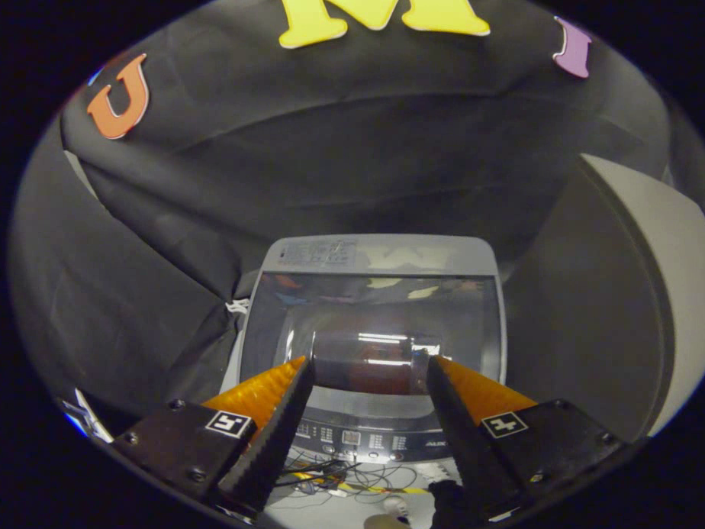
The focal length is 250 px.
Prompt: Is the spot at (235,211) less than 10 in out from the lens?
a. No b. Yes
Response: a. No

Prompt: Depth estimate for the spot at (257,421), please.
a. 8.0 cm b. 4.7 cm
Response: a. 8.0 cm

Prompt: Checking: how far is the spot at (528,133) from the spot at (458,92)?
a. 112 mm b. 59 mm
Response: a. 112 mm

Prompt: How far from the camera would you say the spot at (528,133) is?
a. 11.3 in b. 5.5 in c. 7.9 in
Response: c. 7.9 in

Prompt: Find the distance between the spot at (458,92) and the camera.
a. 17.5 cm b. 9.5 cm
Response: a. 17.5 cm

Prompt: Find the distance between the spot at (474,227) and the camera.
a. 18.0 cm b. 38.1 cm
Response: b. 38.1 cm

